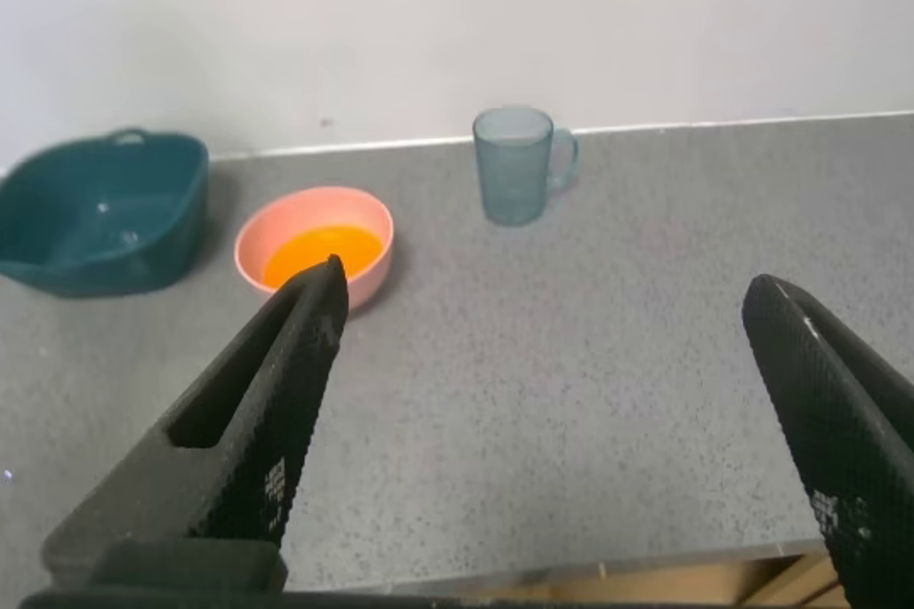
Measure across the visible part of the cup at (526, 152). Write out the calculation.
Actual span ≈ 12.5 cm
Edge pixels: (522, 106), (534, 219)
Span in pixels = √((534 - 522)² + (219 - 106)²) = 114 px
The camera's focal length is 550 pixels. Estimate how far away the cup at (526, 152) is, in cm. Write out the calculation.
Distance from the camera = focal length × actual span / span in pixels = 550 × 12.5 / 114 = 60.3 cm
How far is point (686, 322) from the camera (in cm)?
53.4
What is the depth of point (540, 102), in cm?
72.4
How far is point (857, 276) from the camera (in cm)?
56.8
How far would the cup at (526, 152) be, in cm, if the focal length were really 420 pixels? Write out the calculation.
Distance from the camera = focal length × actual span / span in pixels = 420 × 12.5 / 114 = 46.1 cm
